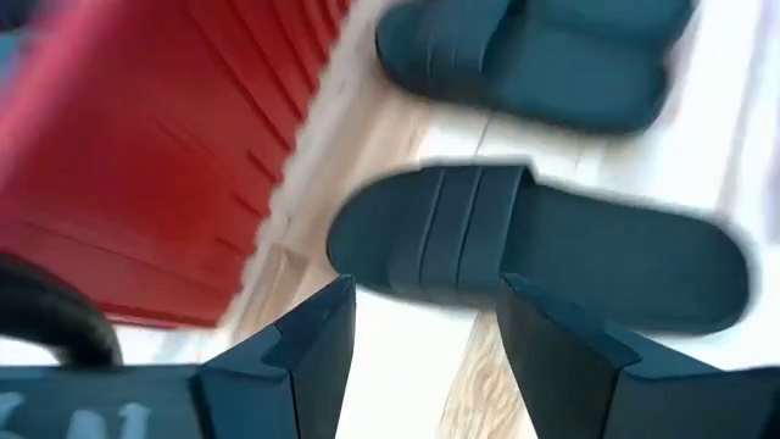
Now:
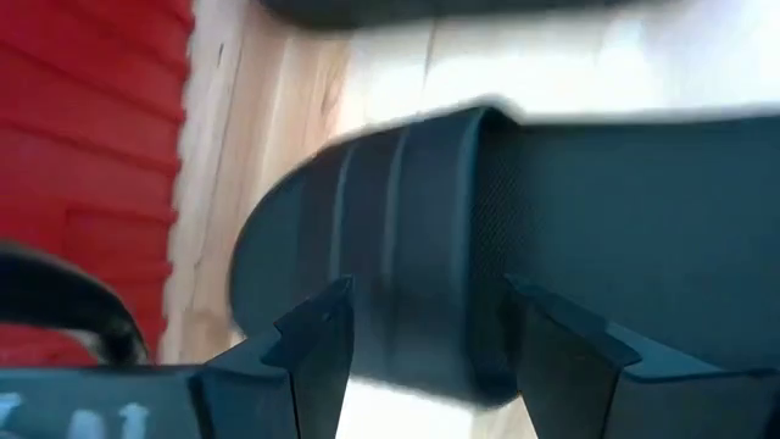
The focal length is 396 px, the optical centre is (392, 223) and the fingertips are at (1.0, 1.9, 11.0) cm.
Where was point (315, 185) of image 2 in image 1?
[406, 189]
